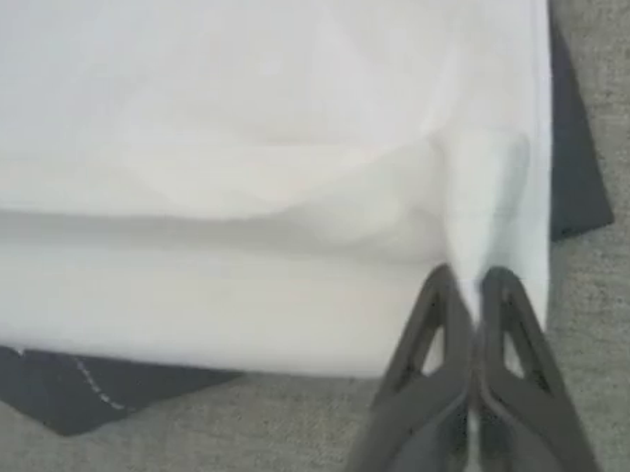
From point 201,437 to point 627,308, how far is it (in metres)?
0.088

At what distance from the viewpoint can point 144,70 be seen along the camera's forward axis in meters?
0.152

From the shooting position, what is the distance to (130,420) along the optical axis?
157mm

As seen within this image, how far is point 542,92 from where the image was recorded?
10.8 centimetres

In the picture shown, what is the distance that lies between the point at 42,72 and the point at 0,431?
84 millimetres

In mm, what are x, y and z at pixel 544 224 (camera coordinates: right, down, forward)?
(35, -2, 102)

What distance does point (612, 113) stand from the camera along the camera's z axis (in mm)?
106

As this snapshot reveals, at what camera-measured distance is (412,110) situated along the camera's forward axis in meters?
0.116

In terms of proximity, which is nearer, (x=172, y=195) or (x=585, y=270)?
(x=585, y=270)

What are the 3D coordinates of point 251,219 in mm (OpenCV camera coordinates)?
(-11, -3, 128)

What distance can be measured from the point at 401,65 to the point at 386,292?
1.55 inches

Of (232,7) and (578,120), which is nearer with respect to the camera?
(578,120)

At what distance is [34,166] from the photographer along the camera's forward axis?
16.1 centimetres

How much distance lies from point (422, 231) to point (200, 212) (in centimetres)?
4.4

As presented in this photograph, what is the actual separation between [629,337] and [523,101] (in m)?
0.041

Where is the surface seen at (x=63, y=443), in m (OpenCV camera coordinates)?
(-0.054, 0.046, 0.167)

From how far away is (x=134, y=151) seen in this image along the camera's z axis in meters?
0.148

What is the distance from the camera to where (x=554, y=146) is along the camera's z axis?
10.7 centimetres

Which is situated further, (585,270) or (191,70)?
(191,70)

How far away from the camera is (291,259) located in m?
0.127

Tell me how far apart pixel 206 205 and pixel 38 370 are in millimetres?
55
